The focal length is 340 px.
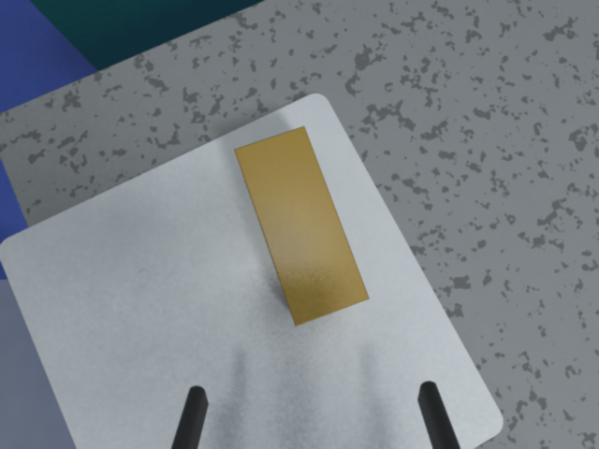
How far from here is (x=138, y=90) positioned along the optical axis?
27.8 cm

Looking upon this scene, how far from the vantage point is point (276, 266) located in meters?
0.22

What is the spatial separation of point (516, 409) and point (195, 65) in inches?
14.21

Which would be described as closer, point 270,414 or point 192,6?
point 270,414

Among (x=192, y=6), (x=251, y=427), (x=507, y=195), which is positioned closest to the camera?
(x=251, y=427)

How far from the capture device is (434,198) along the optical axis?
10.65 inches

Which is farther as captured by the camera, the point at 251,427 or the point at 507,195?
the point at 507,195

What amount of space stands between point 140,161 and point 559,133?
33.7 cm

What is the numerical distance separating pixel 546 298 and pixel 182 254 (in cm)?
27.7

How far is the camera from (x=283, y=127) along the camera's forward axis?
0.27 m

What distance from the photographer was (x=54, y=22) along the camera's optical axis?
1.856 feet

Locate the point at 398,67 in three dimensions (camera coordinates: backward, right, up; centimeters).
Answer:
(-28.5, 8.2, 13.0)

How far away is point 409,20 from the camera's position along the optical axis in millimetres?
291

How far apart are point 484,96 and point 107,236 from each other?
1.046ft

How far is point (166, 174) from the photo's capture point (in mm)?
266

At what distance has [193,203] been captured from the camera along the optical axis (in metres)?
0.26

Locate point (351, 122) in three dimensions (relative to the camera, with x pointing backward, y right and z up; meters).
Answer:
(-0.278, 0.042, 0.083)
